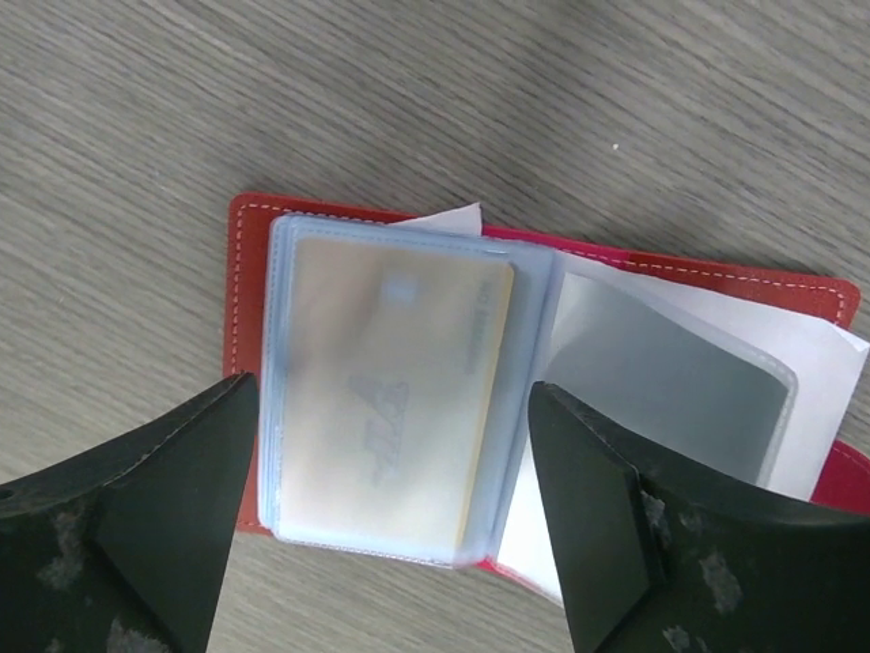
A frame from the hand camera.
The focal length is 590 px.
Operator: If the red cover @ (858, 489) slid sideways at a constant speed, which way, left or right, would get it out of the photo later?
A) left B) right
Robot: A
Operator: Where would the red cover @ (858, 489) land, top or bottom, once the image is given a quarter-turn clockwise?
A) top B) bottom
Robot: B
